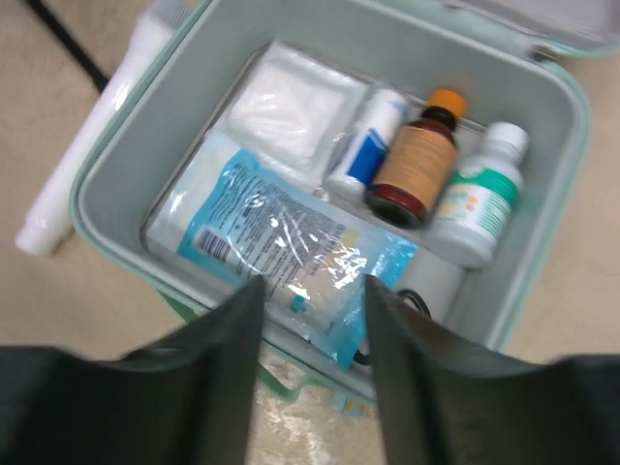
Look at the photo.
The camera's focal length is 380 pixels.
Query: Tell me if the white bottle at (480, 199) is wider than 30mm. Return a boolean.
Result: true
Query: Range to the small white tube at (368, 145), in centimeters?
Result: 27.1cm
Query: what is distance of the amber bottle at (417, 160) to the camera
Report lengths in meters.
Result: 0.251m
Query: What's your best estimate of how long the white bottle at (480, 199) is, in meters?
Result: 0.105m
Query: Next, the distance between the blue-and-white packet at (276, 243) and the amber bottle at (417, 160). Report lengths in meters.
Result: 0.110m
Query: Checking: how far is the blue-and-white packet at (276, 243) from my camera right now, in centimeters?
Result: 26.6cm
